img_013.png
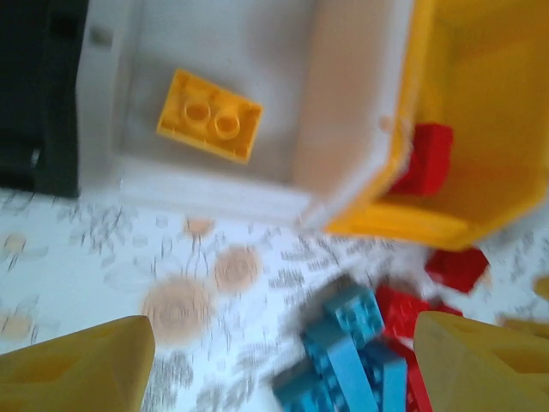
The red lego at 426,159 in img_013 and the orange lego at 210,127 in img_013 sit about 13.8 centimeters from each other.
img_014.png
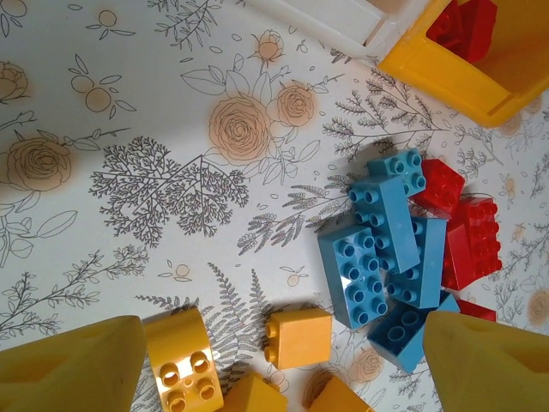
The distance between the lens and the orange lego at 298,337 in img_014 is 21.1 centimeters.
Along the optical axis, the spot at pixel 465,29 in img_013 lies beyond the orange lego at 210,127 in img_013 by 7.4 centimeters.
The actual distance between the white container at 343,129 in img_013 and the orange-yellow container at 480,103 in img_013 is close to 13.2 centimeters.
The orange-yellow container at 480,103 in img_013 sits 23.0 centimeters from the camera.
